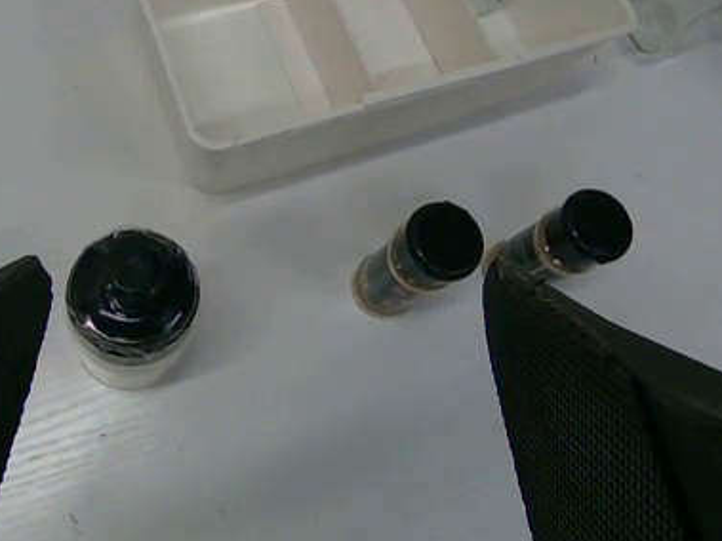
the white tray seen at (315,33) left/right of gripper - right
the black-capped jar seen at (433,252) L/R of the fingertips - right
the black-capped jar seen at (433,252) forward distance from tips along the approach axis - 125 mm
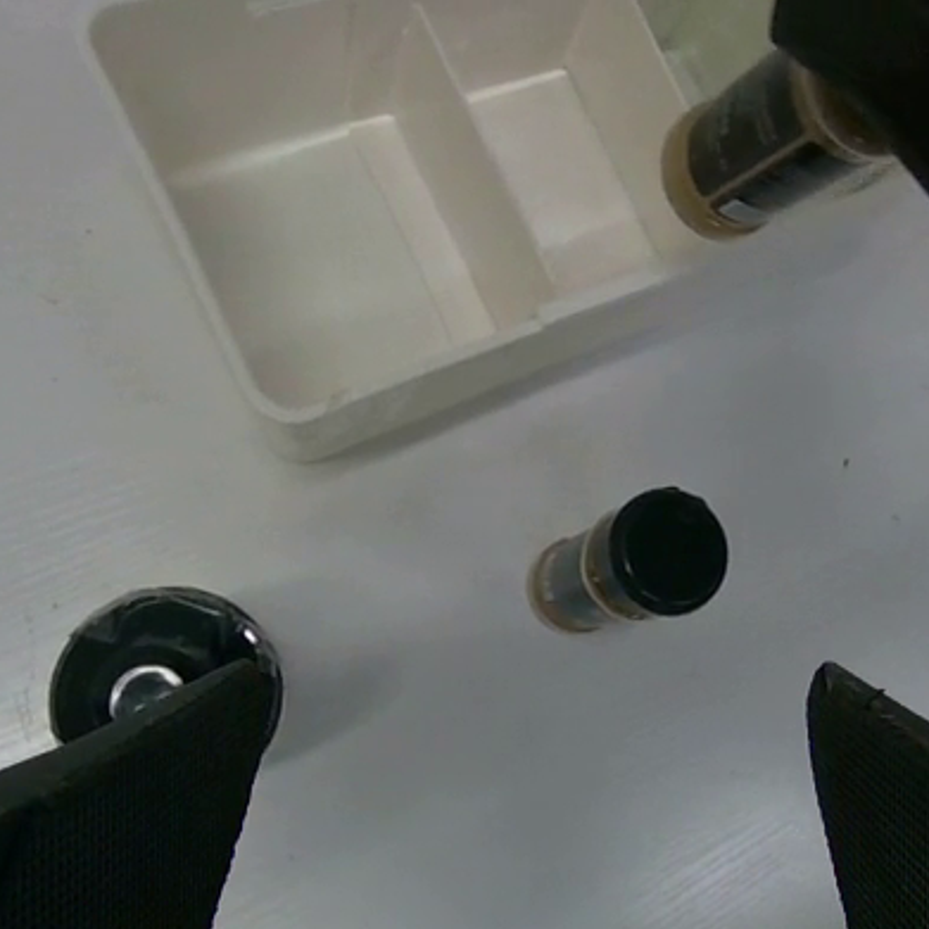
the white tray seen at (407,184) left/right of gripper - left
the white tray seen at (407,184) forward distance from tips along the approach axis - 293 mm
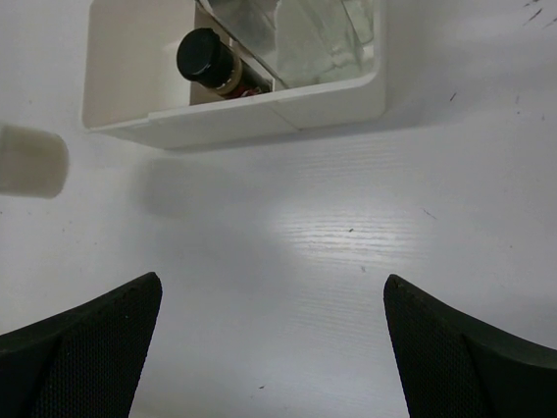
the bottle seen at (206,61) left/right of gripper - left
the bottle seen at (206,61) forward distance from tips along the approach axis - 202 mm
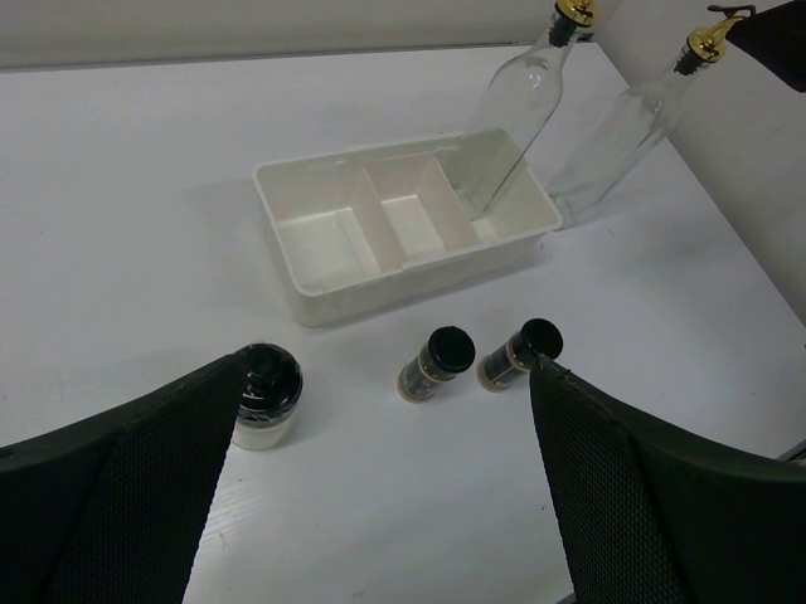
the black-capped jar seen at (446,355) left/right of gripper - right
the white tray seen at (373,233) forward distance from tips along the approach axis - 317 mm
